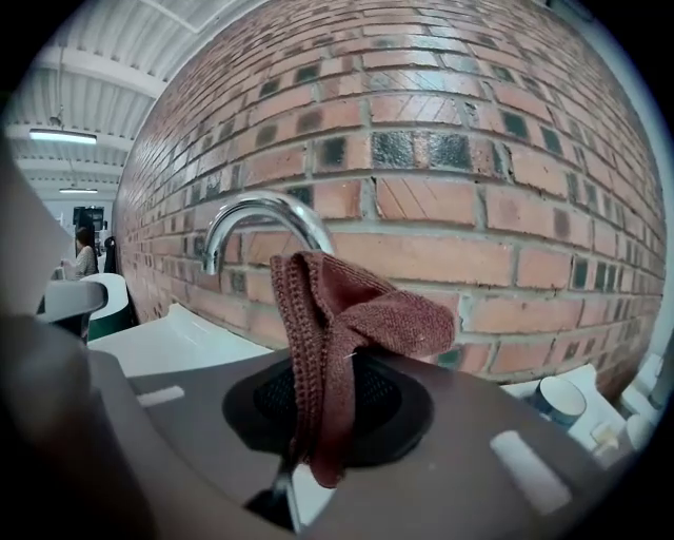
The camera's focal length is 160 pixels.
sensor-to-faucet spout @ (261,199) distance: 10.7 cm.
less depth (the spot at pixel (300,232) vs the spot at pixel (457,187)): The spot at pixel (300,232).
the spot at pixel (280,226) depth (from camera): 20.7 cm.
